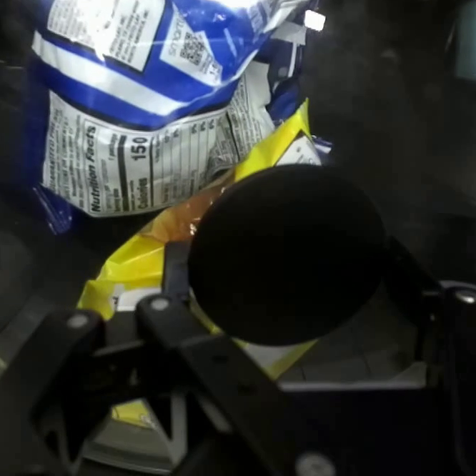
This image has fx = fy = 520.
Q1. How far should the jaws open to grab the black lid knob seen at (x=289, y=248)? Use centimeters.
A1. Looks like 5.7 centimetres.

